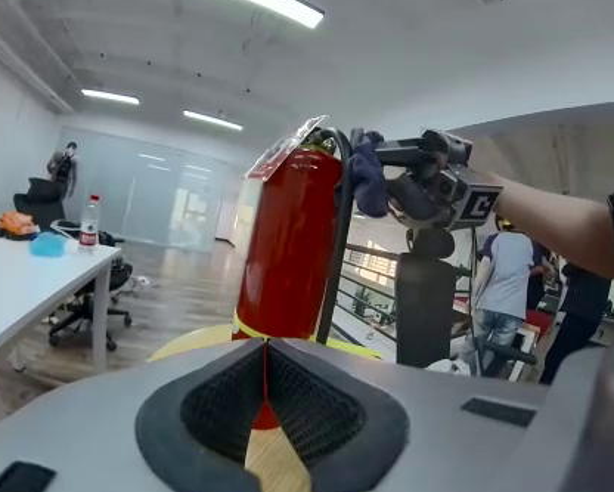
[request] How far away does the dark blue cloth near <369, 173> sit from the point where this was shot?
(A) 3.9 ft (B) 1.4 ft (C) 0.8 ft (D) 2.3 ft
[reply] (C)
[request] What's the distance from my viewpoint to the spot at <130, 158>?
(A) 12.8 ft (B) 6.4 ft
[reply] (A)
[request] What's the camera's distance to the spot at <140, 74>?
(A) 21.6 ft (B) 10.0 ft
[reply] (B)
[request] Taking the spot at <197, 39> as the closer one, how much farther is the spot at <269, 127>?
(A) 5.0 ft (B) 2.8 ft (C) 8.9 ft (D) 15.9 ft
[reply] (C)
[request] Find the distance between the spot at <133, 340> and the camera.
(A) 4.2 ft (B) 8.2 ft
[reply] (A)
[request] Relative to the camera, is the spot at <80, 180> farther off than the spot at <92, 305>?
(A) No (B) Yes
[reply] (B)
[request] How far is the dark blue cloth near <369, 173> located from the spot at <197, 39>?
(A) 6.7 ft (B) 14.3 ft
[reply] (B)
